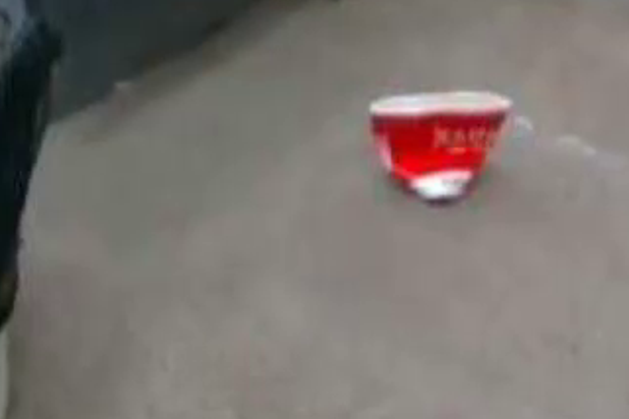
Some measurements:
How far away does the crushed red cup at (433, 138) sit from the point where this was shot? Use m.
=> 1.090 metres.
